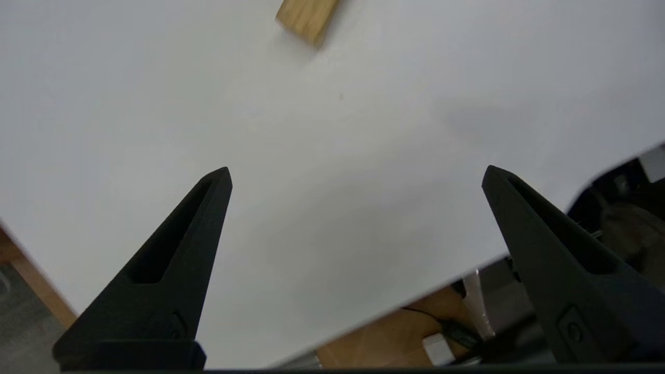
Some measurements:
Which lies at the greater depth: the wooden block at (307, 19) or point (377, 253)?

point (377, 253)

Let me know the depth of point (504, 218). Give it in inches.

4

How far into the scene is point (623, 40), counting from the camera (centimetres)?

23

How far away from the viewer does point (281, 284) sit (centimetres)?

28

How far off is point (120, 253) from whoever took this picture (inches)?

11

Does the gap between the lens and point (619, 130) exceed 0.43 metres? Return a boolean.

false

